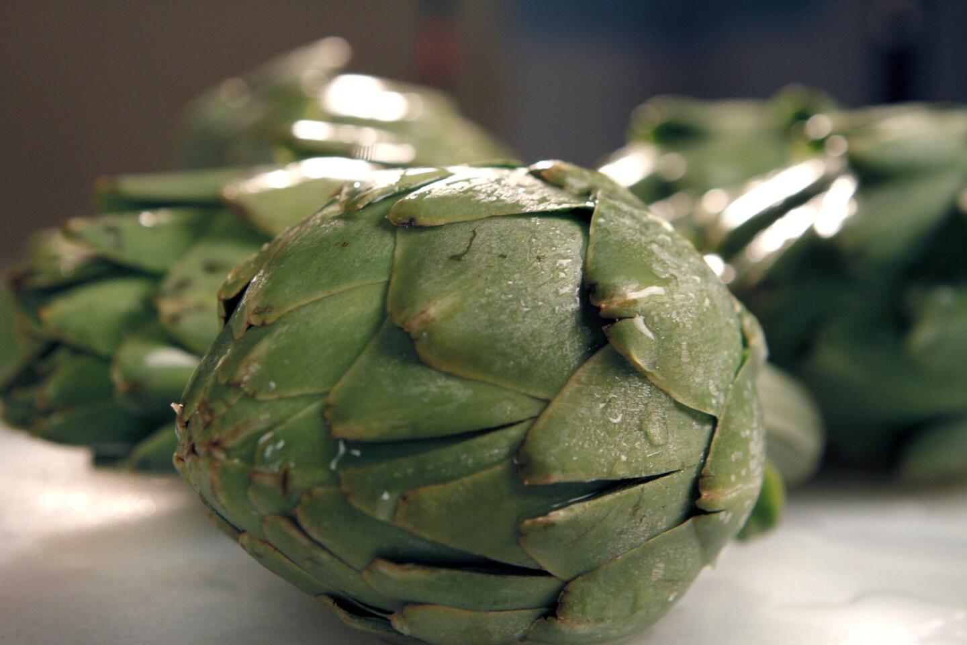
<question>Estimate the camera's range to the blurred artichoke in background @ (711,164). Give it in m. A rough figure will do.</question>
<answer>Roughly 0.31 m from the viewpoint.</answer>
